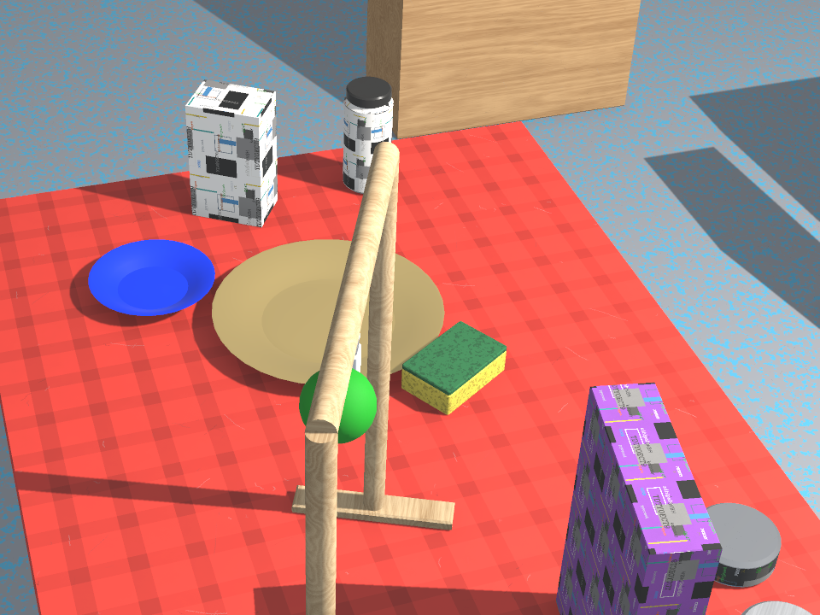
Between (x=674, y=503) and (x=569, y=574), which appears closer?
(x=674, y=503)

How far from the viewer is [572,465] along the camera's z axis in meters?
1.515

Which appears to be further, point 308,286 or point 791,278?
point 791,278

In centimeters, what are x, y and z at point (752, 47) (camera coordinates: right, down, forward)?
(90.2, -68.6, 382.7)

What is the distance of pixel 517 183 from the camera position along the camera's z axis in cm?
192.4

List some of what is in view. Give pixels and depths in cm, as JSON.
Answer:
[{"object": "plate", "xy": [299, 304], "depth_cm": 169.9}, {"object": "sponge", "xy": [453, 367], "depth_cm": 157.5}]

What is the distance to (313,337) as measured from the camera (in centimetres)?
165.3

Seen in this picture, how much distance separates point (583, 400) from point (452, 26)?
1.819 m

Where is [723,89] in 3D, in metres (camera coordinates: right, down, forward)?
(0.790, -0.549, 3.649)

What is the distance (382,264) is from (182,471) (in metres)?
0.379

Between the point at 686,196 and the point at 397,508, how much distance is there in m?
1.985

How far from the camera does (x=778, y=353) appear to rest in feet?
9.349

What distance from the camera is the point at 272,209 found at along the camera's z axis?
1853 millimetres

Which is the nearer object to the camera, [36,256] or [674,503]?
[674,503]

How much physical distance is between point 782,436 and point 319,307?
4.178ft

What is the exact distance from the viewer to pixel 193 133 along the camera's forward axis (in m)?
1.758

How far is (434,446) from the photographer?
152.9cm

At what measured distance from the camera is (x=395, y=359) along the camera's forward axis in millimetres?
1613
